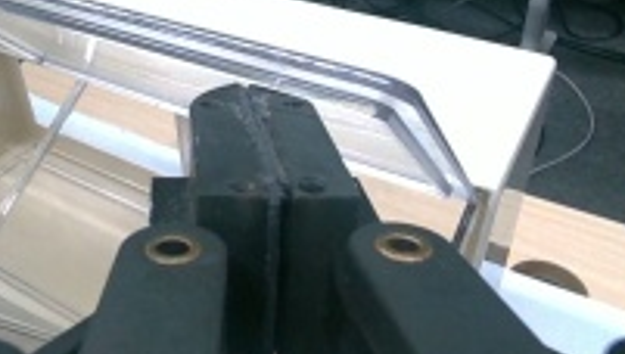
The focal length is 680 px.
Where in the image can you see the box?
(41, 17)

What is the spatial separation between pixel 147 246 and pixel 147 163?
285mm

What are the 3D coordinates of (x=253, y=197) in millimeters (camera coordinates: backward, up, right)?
(-80, -2, -7)

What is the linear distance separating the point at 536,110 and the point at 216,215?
0.134m

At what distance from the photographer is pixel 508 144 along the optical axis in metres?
0.179

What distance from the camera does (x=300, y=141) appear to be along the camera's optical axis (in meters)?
0.097

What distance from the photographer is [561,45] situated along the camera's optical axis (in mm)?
1817

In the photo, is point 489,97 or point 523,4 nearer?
point 489,97

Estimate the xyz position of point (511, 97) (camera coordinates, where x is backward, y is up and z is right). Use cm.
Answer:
(-19.4, 2.2, 5.2)

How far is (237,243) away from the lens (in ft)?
0.263

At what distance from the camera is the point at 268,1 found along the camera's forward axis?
0.775 feet

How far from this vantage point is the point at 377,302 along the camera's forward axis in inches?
2.61

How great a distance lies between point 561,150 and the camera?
1527 mm

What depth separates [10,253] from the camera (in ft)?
1.008

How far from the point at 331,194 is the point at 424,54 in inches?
5.40

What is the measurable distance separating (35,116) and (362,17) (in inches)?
8.55

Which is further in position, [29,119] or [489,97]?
[29,119]

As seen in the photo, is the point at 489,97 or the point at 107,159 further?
the point at 107,159
